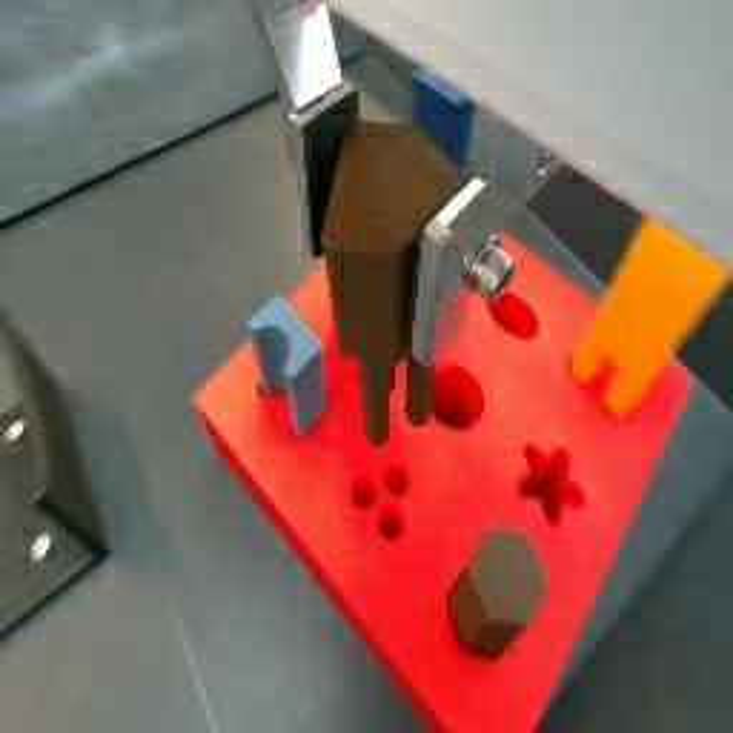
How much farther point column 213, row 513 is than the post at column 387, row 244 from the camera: 19.0 centimeters.
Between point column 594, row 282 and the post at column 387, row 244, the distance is 34.5 centimeters.
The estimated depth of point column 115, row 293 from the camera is 38.4 centimeters.
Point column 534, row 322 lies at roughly 31.4 centimeters from the camera.
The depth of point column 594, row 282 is 39.0 centimeters.
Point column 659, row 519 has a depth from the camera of 29.8 centimeters.
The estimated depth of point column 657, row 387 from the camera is 28.7 centimeters.
